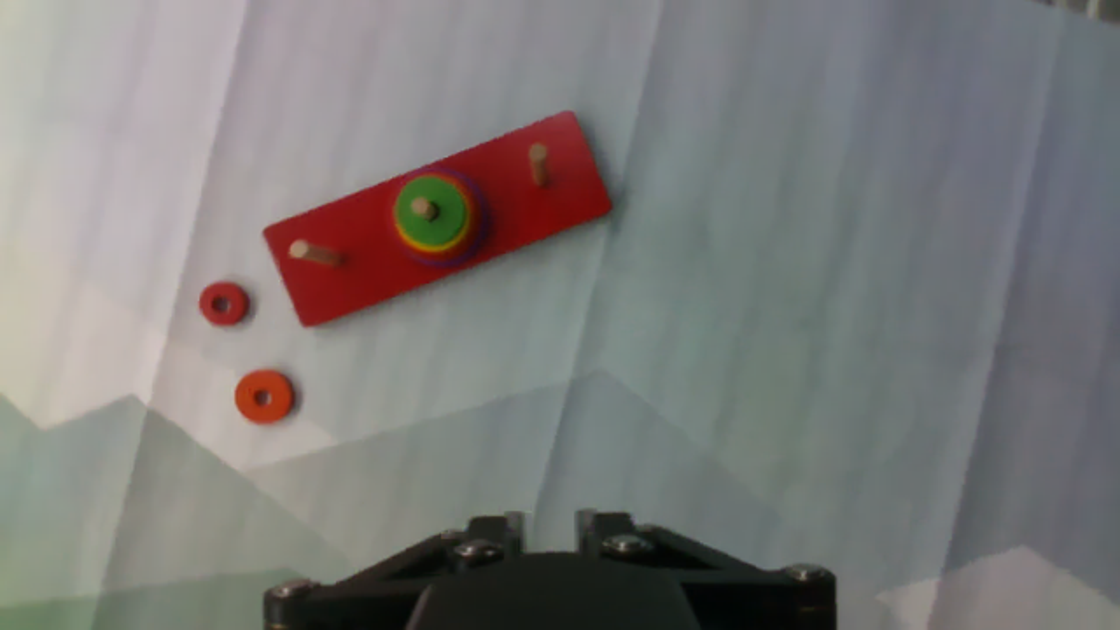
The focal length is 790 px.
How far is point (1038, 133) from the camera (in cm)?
43.9
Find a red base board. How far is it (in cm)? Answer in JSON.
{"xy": [347, 226], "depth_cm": 41.9}
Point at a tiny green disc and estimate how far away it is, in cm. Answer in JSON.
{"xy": [433, 233], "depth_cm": 38.9}
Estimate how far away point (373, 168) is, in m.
0.43
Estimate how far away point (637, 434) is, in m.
0.43
